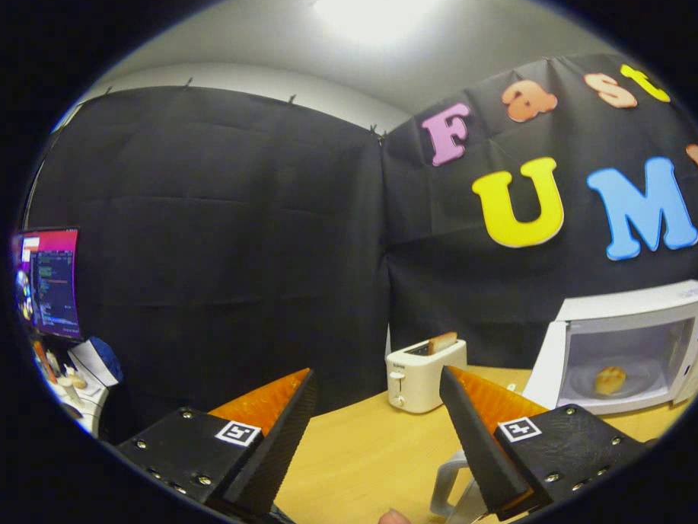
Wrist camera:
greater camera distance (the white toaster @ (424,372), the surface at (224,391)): surface at (224,391)
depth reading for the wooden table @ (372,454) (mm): 304
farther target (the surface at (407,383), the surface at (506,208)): surface at (506,208)
